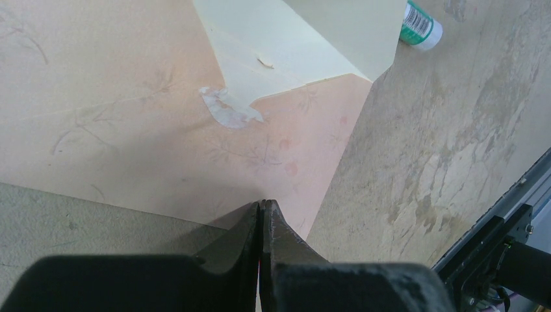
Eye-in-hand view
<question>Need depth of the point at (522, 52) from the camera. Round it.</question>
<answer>0.30 m.</answer>
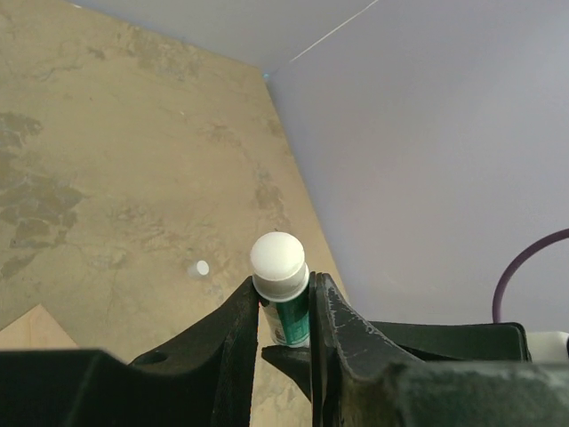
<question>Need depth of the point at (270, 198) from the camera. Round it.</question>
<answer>0.72 m.</answer>
